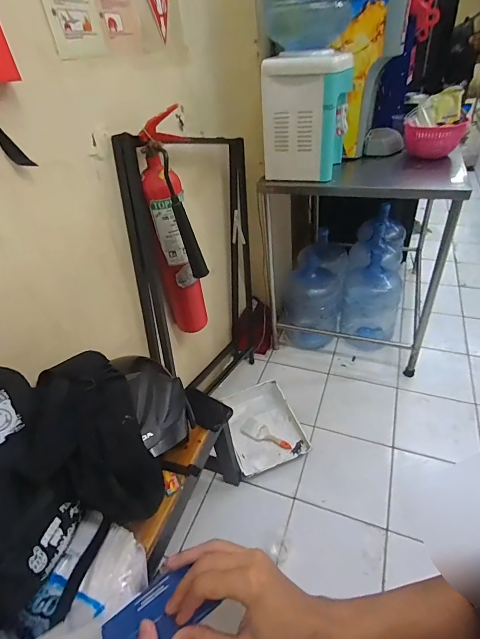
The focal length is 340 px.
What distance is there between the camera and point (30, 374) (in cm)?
74.5

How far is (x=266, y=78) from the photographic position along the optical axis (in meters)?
1.101

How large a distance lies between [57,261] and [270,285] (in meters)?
1.048

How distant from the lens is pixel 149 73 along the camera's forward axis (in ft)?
3.155

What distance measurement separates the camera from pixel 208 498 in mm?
1290

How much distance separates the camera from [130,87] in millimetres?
906

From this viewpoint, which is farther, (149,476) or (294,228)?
(294,228)

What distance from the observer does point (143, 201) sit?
36.67 inches

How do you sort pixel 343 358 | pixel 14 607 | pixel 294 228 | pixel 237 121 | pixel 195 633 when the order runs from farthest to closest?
pixel 294 228 → pixel 343 358 → pixel 237 121 → pixel 14 607 → pixel 195 633

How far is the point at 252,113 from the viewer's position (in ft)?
4.691

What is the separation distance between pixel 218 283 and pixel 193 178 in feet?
1.573

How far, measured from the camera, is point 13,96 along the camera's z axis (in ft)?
2.112

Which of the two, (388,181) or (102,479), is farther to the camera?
(388,181)

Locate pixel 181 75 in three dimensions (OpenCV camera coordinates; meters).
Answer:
(-0.182, -0.774, 1.087)

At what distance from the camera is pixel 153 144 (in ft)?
2.762

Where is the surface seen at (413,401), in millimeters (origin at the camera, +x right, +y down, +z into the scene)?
(748, 351, 1451)

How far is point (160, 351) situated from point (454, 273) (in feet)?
6.638

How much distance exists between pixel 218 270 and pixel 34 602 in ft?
4.174

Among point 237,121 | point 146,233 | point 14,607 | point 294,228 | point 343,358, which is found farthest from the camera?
point 294,228

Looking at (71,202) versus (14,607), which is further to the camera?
(71,202)

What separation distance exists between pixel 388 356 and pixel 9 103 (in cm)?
167.1

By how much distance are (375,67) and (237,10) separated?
534 mm

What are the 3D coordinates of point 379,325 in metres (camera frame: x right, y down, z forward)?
(0.724, 0.028, 1.746)
